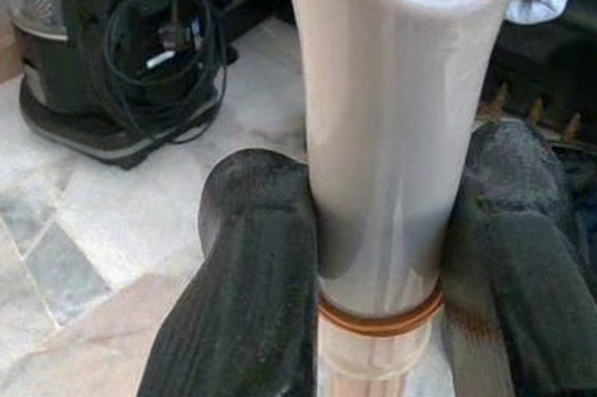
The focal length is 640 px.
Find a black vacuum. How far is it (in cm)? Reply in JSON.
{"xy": [101, 13], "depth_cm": 95.2}
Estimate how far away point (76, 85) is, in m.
1.047
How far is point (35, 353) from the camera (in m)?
0.882
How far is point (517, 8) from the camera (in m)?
0.736
